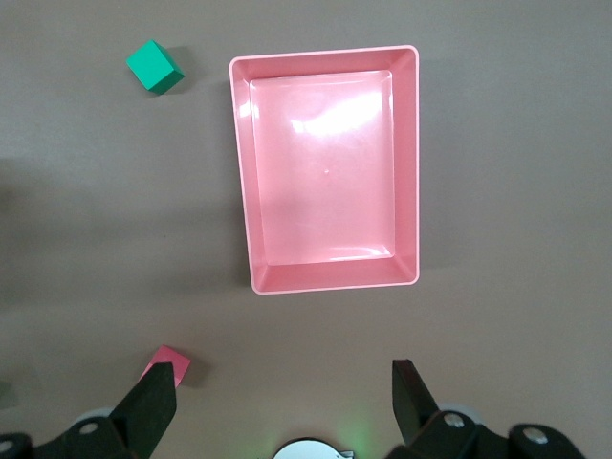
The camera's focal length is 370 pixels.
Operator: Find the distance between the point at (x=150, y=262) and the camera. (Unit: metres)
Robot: Looks like 0.624 metres.
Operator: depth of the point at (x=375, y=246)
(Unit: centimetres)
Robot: Depth: 62.2 centimetres.
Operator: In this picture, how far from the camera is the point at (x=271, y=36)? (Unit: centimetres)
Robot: It's 54.4 centimetres away.
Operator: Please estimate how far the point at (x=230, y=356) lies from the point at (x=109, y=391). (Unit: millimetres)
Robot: Straight line: 242 millimetres.
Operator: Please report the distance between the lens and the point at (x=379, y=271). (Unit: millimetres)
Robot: It's 578 millimetres away.
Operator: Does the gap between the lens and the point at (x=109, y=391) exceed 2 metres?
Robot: No
